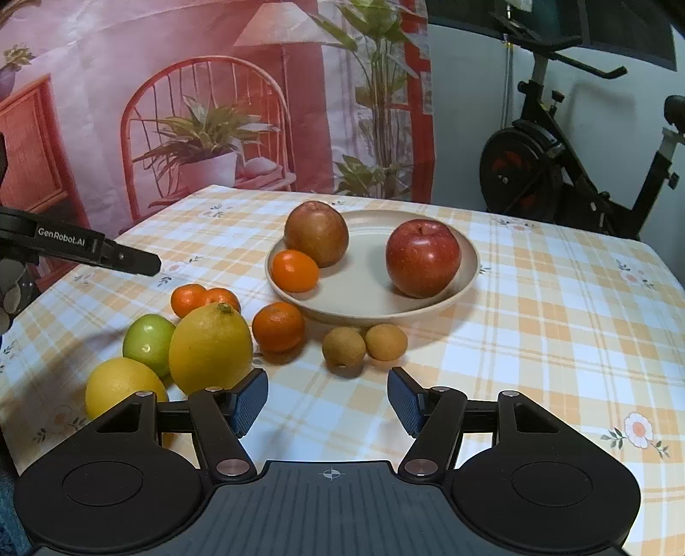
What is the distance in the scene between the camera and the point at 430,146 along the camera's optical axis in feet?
3.043

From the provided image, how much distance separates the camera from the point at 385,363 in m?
0.214

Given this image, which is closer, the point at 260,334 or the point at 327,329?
the point at 260,334

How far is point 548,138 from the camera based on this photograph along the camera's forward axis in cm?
85.7

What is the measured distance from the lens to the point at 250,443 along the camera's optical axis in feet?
0.571

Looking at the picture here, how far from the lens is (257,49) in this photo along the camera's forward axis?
563 millimetres

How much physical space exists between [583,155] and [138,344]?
5.176 feet

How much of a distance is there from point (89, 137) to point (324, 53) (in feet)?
1.965

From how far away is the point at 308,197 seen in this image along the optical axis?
51.1 centimetres

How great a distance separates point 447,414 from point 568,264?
1.073 ft

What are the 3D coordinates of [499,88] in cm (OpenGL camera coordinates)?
(84.9, 103.7, -114.8)

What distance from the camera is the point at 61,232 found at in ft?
0.456

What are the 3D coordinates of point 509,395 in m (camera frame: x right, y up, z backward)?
(0.056, -0.030, -0.084)

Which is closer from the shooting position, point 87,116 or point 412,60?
point 87,116

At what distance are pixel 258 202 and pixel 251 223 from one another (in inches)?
3.55

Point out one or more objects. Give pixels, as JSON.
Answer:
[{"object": "plate", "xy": [465, 280]}]

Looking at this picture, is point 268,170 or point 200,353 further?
point 268,170

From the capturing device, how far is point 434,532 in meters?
0.039
